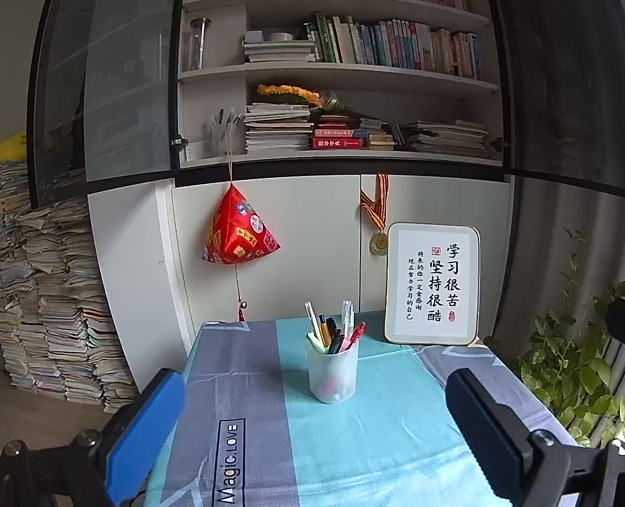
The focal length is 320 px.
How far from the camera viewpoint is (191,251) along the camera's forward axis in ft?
2.771

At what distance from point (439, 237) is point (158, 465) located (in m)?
0.625

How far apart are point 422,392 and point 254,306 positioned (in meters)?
0.585

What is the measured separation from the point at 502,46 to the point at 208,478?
131.8cm

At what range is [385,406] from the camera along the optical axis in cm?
41.8

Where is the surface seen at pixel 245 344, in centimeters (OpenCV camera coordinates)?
(-13.5, 18.1, 60.2)

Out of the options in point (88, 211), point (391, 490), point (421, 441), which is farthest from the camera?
point (88, 211)

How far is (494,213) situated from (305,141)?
0.641m

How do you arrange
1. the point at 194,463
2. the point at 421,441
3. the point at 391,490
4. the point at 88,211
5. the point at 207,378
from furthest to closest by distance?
1. the point at 88,211
2. the point at 207,378
3. the point at 421,441
4. the point at 194,463
5. the point at 391,490

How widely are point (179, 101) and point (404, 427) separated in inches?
36.47

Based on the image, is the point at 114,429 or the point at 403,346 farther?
the point at 403,346

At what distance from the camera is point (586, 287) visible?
61.2cm

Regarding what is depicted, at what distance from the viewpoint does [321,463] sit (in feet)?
1.058

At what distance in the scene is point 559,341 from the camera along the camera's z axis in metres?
0.552

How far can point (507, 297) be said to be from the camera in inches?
39.64

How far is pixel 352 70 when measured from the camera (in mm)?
786

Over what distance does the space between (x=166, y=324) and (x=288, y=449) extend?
63.1 centimetres

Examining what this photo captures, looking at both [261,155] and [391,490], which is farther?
[261,155]

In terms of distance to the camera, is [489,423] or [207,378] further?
[207,378]

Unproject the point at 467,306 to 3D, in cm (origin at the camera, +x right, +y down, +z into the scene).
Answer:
(30.9, 10.1, 56.1)

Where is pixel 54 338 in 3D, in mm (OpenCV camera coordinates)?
(-1048, 313, 908)

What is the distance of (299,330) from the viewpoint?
650mm

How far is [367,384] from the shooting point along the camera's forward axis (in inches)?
18.63
